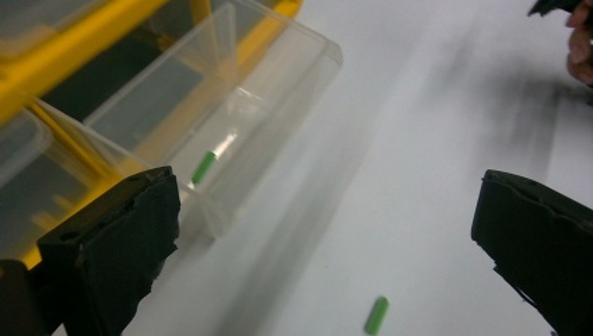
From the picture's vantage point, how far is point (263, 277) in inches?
8.23

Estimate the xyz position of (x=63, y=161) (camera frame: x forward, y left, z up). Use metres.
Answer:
(0.169, 0.131, 0.004)

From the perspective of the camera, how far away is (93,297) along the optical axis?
5.6 cm

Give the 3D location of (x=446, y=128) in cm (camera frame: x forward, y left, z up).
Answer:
(29.0, -14.4, 3.9)

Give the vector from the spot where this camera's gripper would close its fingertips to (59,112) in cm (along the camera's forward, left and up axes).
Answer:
(1.8, 11.3, 3.2)

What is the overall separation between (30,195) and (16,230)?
22mm

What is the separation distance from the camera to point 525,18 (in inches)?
15.20

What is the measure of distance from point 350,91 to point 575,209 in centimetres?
24.6

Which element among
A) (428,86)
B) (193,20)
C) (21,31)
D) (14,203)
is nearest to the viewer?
(21,31)

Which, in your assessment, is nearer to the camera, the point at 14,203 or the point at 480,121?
the point at 14,203

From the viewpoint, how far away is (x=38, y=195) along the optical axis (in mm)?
165

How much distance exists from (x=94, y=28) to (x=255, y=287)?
172 mm

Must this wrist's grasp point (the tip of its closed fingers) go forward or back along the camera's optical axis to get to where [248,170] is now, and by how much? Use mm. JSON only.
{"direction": "forward", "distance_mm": 19}

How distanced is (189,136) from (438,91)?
0.25m

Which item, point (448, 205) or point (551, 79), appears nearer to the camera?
point (448, 205)

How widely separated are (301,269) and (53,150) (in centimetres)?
16.4

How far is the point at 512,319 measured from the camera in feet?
0.71

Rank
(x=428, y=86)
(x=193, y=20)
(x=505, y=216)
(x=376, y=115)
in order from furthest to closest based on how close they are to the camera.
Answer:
(x=428, y=86) > (x=376, y=115) > (x=193, y=20) > (x=505, y=216)

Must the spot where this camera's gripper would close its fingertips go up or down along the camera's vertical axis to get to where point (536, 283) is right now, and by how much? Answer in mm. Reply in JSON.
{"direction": "down", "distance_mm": 19}

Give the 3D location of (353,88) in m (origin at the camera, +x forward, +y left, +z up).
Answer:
(0.297, -0.055, 0.078)

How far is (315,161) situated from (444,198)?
0.11 metres

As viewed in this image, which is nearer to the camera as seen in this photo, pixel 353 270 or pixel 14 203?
pixel 14 203

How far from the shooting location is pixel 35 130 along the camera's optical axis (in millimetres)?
128

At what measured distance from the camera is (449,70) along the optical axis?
0.33 m

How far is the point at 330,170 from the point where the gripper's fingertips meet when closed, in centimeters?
14.1

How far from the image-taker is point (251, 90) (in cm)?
27.8

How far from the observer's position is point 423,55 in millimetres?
332
